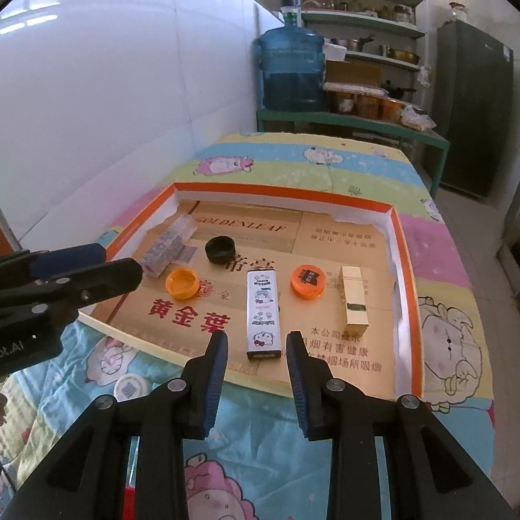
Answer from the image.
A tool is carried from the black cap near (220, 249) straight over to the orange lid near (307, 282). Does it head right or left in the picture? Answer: Right
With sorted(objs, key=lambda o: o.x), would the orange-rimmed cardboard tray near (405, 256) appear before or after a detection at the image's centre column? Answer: After
